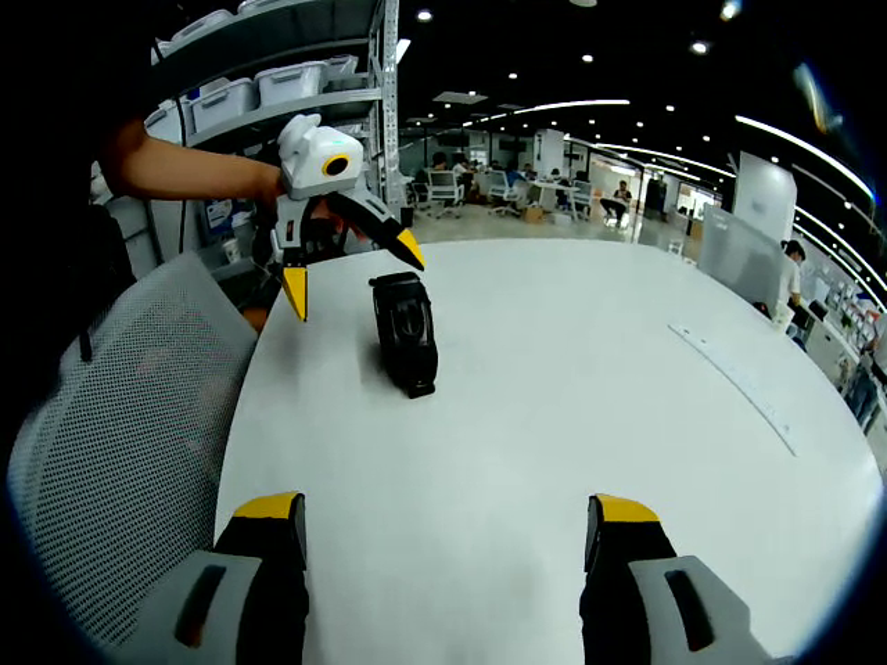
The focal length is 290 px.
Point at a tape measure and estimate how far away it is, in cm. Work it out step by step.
Position in the image: (405, 334)
Edge pixels: (396, 273), (418, 397)
Size in pixels = sqrt((418 - 396)^2 + (397 - 273)^2) = 126 px
Actual size: about 11.1 cm
Depth = focal length * actual size / size in pixels = 290 * 11.1 / 126 = 25.5 cm
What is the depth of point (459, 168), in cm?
459.7
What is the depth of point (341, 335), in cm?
32.6
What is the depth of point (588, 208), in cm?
424.4
